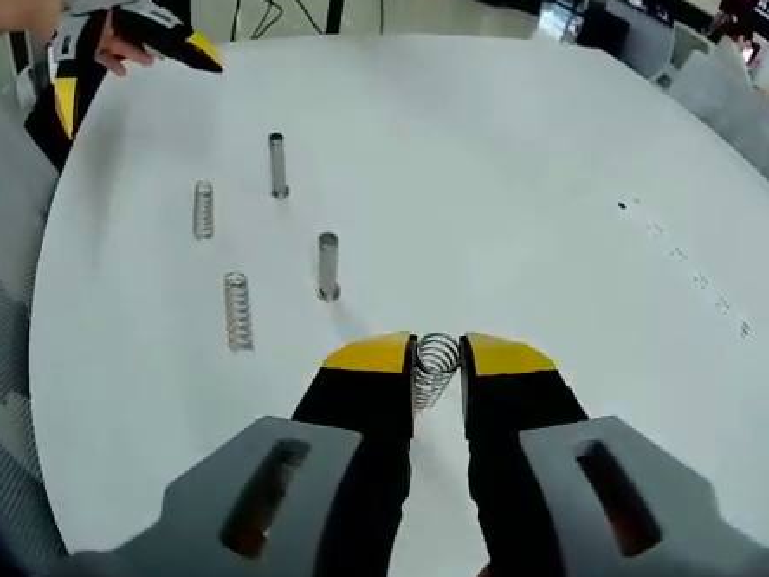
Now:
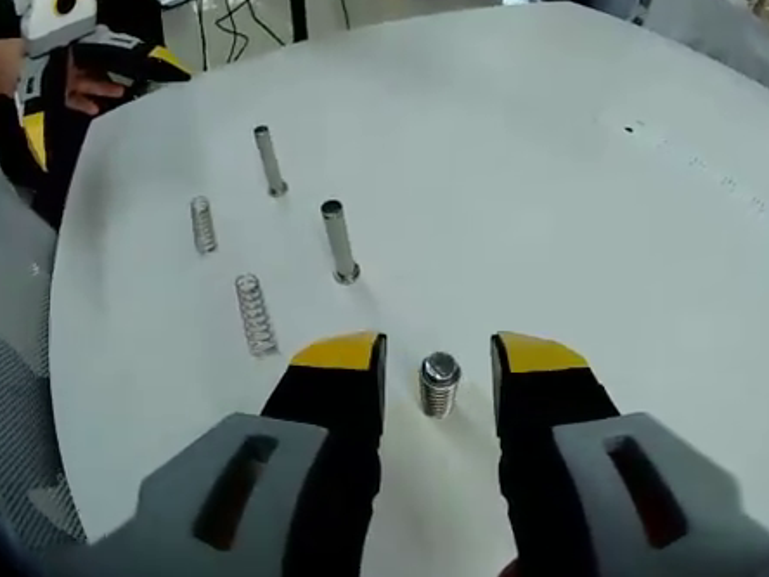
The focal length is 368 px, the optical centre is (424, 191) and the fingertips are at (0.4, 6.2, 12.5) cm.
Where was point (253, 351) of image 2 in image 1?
[230, 345]
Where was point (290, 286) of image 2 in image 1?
[275, 290]
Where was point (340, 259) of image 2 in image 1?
[325, 277]
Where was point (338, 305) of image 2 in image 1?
[317, 318]
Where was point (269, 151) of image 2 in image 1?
[279, 158]
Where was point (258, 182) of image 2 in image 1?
[263, 181]
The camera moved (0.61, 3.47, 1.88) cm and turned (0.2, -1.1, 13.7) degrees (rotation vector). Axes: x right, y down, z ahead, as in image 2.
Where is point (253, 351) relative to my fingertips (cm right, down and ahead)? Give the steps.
Match in image 1: (230, 345)
Lens distortion: too large to triangulate
Depth by eye ≈ 18.4 cm
Right of the camera ≈ -10.1 cm
Down from the camera ≈ 9.5 cm
Offset = (right, down, depth) - fingertips = (-10.1, 9.5, 18.4) - (0.4, 6.2, 12.5) = (-10.5, 3.3, 5.9) cm
Would closing now pinch that exact spot? no
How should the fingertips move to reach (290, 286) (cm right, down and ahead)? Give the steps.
Match in image 1: (275, 290)
Lens distortion: too large to triangulate
Depth by eye ≈ 22.4 cm
Right of the camera ≈ -8.8 cm
Down from the camera ≈ 6.3 cm
Offset = (right, down, depth) - fingertips = (-8.8, 6.3, 22.4) - (0.4, 6.2, 12.5) = (-9.2, 0.1, 9.9) cm
Would closing now pinch that exact spot? no
